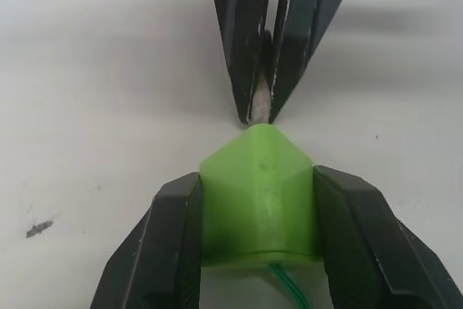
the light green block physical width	2.8 cm
